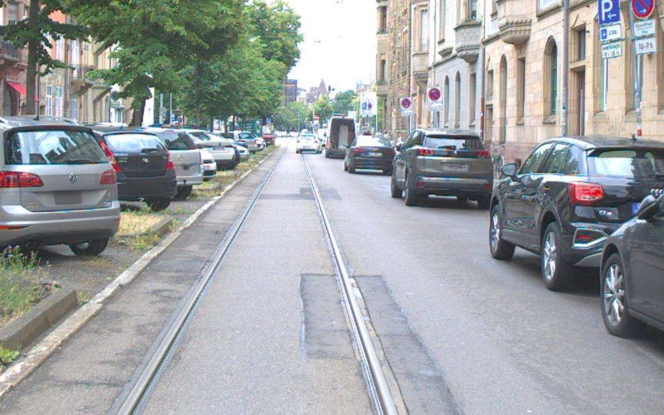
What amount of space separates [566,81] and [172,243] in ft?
51.6

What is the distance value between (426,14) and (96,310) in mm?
48327

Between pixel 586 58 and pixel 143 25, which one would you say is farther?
pixel 143 25

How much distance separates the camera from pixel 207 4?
26.5m

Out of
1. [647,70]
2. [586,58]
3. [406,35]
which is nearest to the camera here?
[647,70]

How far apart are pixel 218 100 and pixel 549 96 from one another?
2440cm

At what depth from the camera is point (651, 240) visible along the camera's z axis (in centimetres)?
762

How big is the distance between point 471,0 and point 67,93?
3646 centimetres

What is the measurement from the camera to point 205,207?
64.7 feet

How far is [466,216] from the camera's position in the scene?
19.6 m

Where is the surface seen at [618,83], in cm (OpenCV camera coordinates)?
(617, -256, 2284)

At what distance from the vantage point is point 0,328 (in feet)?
23.7

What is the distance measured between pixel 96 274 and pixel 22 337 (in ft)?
12.3

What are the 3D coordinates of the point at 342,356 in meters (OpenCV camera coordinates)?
(0.07, 0.96, 7.26)

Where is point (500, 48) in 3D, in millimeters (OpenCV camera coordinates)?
(5705, -5136, 35866)

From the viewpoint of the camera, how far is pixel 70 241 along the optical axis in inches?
468

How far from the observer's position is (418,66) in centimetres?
5562

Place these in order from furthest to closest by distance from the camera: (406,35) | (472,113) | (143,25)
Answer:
1. (406,35)
2. (472,113)
3. (143,25)

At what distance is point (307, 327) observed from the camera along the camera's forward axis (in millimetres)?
8216

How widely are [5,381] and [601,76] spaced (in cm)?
2047

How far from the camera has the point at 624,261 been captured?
840cm

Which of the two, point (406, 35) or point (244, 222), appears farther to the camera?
point (406, 35)
